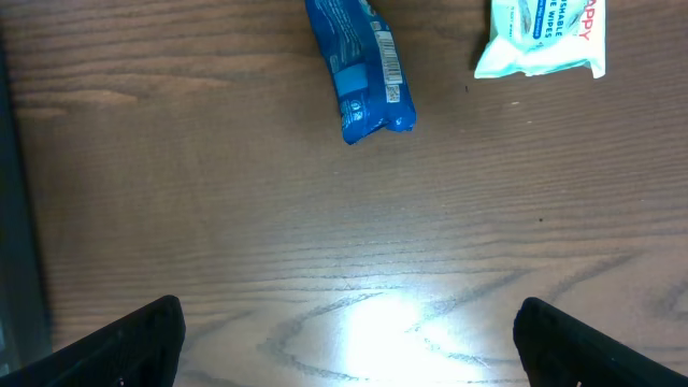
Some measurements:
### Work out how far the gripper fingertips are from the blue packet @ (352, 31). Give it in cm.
19.8 centimetres

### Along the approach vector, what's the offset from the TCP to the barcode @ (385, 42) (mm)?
183 millimetres

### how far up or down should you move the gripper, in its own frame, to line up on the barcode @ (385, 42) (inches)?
up 2.4 inches

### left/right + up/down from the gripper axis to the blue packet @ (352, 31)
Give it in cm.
right 0.4 centimetres, then up 6.8 centimetres

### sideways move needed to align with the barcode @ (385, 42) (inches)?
right 1.0 inches

